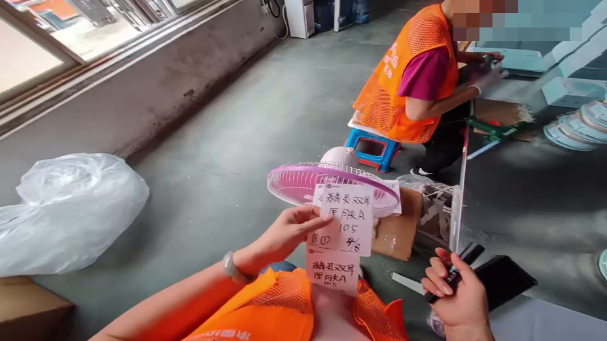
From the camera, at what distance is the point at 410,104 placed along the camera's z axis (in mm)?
662

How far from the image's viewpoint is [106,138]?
1.834m

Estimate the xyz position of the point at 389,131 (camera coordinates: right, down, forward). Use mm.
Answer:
(415, -251, 961)

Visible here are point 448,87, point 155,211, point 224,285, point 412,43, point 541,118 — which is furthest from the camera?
point 155,211

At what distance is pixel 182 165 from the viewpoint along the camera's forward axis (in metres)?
1.875

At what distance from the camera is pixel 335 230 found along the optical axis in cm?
31.5

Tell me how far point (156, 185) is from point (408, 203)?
1843 millimetres

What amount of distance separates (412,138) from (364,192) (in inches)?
32.69

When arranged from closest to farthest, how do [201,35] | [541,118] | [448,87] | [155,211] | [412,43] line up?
[412,43], [448,87], [541,118], [155,211], [201,35]

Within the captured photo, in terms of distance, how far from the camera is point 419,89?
23.85 inches

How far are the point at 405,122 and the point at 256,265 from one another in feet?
2.912

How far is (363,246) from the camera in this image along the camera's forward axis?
0.304 m

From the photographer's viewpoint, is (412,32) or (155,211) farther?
(155,211)

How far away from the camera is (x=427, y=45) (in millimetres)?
530

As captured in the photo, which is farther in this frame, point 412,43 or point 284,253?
point 412,43

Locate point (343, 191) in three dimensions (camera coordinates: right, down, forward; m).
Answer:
(0.064, 0.042, 0.325)

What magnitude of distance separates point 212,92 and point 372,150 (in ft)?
6.398

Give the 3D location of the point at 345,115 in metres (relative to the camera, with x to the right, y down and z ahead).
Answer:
(0.381, -0.652, 1.770)

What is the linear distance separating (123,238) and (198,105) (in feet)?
5.597

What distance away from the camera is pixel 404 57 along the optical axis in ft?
1.935

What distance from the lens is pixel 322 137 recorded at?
172.8cm

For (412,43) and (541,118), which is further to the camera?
(541,118)

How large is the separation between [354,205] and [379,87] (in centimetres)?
76.1
